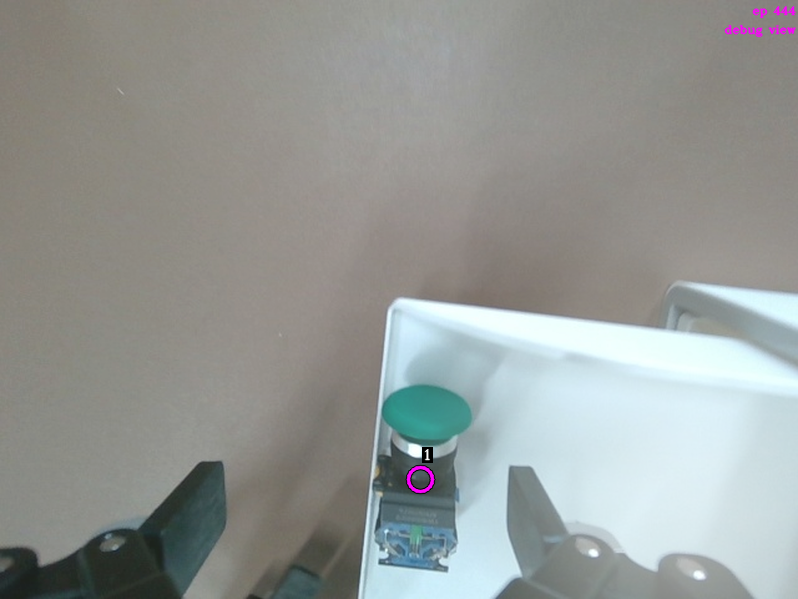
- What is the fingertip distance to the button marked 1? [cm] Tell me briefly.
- Distance from the fingertips to the button marked 1: 5.2 centimeters.
